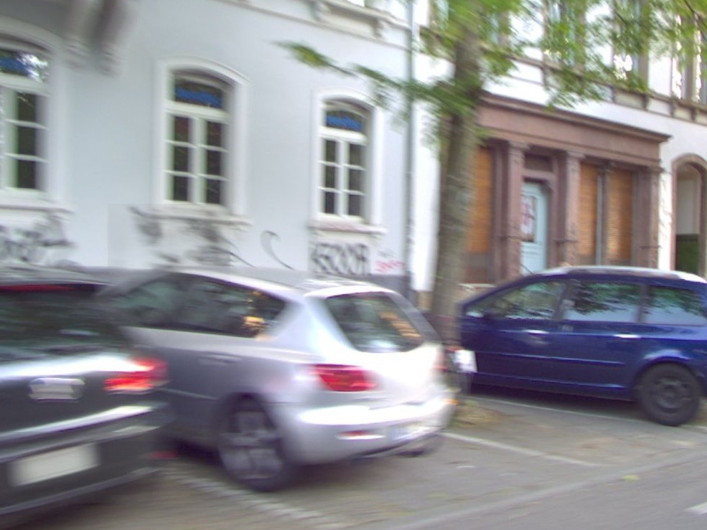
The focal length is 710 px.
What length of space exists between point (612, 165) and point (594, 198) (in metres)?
0.87

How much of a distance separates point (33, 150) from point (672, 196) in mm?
14722

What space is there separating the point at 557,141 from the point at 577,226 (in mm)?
1834

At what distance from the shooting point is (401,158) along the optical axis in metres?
12.8

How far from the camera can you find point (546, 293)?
26.3ft

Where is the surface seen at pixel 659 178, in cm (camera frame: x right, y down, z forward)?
(742, -201, 1723)

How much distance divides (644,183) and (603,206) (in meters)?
1.56

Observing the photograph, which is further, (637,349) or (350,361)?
(637,349)

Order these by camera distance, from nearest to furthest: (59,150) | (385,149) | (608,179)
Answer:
(59,150) < (385,149) < (608,179)

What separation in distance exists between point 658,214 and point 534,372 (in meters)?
11.0

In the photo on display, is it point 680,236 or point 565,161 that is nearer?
point 565,161

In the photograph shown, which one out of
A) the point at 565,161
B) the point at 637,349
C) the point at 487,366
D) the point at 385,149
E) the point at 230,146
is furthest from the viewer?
the point at 565,161

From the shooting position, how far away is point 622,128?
16378 mm

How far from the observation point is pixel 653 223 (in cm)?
1718

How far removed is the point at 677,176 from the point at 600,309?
11.8m

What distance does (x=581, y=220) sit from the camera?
16.0 metres

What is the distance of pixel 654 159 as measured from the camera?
17199 millimetres

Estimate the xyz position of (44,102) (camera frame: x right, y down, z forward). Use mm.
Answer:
(-4129, -2086, 9608)

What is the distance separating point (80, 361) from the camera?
3.77 m

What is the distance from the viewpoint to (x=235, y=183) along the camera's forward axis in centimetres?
1101

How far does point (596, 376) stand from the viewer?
7.62 m

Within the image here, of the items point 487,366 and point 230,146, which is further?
point 230,146

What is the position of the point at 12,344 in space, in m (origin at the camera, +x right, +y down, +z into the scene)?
(-1.66, 0.37, 3.49)
